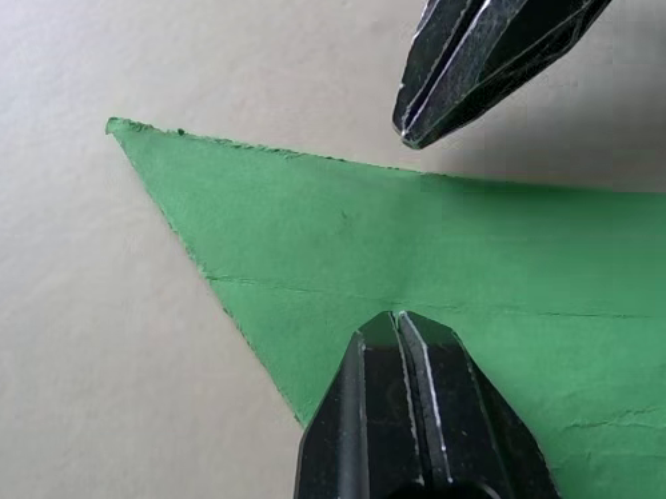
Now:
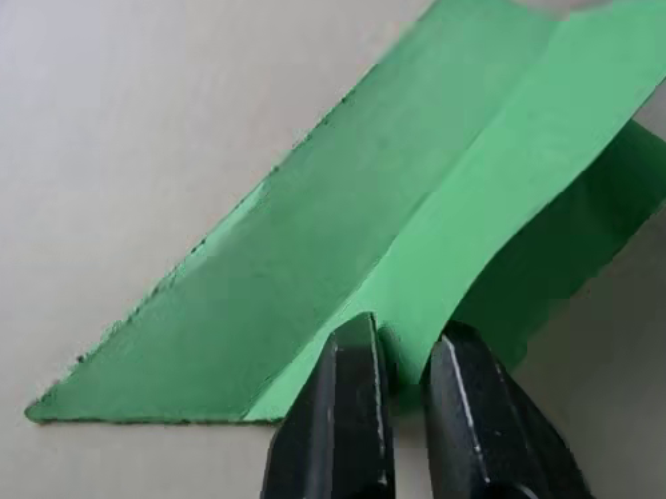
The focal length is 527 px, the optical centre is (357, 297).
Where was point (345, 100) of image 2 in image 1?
moved
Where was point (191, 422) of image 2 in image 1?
moved
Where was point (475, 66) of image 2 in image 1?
hidden
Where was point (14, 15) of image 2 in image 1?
out of view
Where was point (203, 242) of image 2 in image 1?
moved
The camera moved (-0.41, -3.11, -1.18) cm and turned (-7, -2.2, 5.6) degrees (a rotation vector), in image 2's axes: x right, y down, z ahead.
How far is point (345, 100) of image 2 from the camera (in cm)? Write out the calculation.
Match in image 1: it moved, so can't triangulate
Estimated depth ≈ 15.3 cm
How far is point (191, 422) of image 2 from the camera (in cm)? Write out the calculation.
Match in image 1: it moved, so can't triangulate
Estimated depth ≈ 11.9 cm
